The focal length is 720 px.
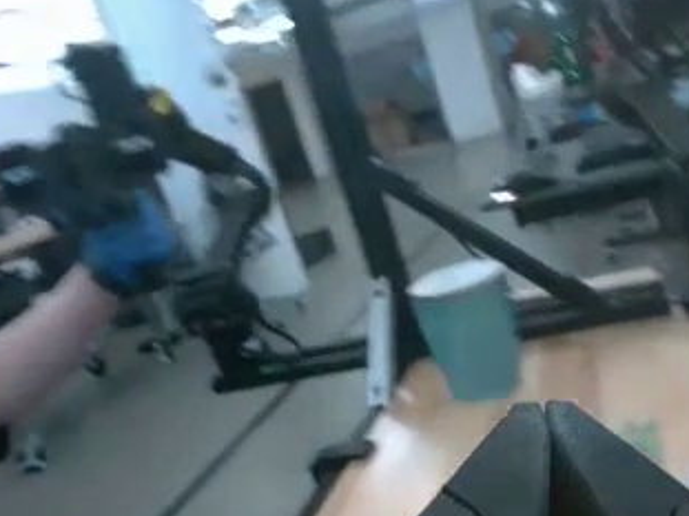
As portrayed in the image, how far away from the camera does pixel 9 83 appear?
4983mm

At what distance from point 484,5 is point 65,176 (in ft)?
14.098

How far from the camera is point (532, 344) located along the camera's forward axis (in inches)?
30.33

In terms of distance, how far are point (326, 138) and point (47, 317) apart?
33.9 centimetres

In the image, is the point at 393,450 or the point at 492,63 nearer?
the point at 393,450

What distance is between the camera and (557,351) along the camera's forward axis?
0.729 m

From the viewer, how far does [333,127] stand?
809 millimetres

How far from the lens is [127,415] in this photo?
395.7 cm

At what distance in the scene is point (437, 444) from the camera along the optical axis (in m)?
0.628

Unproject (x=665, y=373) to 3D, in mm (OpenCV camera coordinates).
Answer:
(288, 103, 606)

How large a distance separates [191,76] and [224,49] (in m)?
0.654

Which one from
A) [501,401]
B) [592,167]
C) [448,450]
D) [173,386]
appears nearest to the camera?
[448,450]

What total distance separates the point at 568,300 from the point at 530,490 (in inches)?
29.40

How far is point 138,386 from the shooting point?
444.0 cm

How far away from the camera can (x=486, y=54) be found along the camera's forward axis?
15.217 feet

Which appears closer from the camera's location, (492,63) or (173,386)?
(173,386)

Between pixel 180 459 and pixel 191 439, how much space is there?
191 mm

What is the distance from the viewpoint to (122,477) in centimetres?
318.0

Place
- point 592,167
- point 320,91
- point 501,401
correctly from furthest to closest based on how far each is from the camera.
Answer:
point 592,167 > point 320,91 > point 501,401

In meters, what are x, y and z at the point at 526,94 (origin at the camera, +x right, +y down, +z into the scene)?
(1.186, -1.066, 4.633)

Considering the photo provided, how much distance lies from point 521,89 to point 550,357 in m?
4.199

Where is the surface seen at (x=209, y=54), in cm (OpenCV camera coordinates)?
(-71.3, -111.5, 424.7)

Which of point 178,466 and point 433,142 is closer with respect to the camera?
point 178,466
